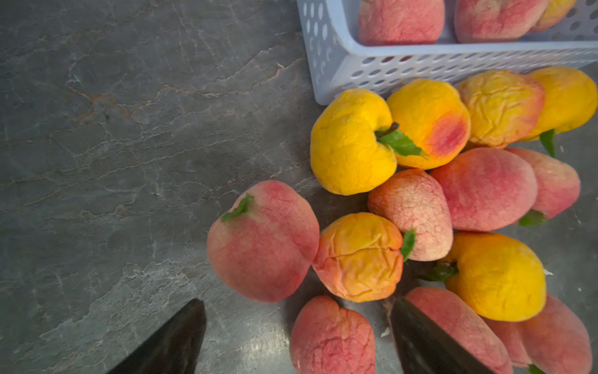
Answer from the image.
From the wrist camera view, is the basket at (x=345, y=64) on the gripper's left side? Nope
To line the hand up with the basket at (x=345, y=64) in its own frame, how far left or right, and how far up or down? Move 3 cm to the right and 9 cm up.
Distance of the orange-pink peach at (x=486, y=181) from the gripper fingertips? The gap is 17 cm.
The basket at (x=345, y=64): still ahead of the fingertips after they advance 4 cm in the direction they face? Yep
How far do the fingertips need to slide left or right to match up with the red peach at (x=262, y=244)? 2 cm to the left, more or less.
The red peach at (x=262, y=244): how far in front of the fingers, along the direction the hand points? Approximately 3 cm.
